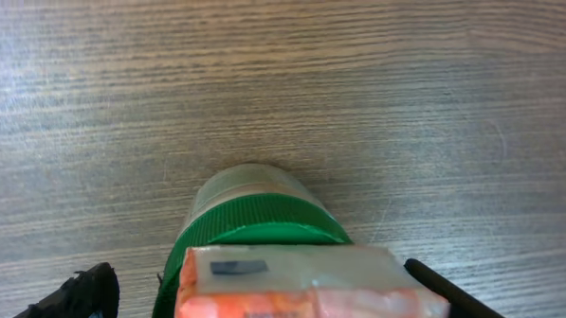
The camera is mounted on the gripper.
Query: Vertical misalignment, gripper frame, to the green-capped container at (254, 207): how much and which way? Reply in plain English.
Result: Target offset 2.3 cm up.
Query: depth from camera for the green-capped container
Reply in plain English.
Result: It's 9.0 cm away.
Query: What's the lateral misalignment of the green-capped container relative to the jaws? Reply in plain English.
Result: Approximately 0.3 cm to the left.
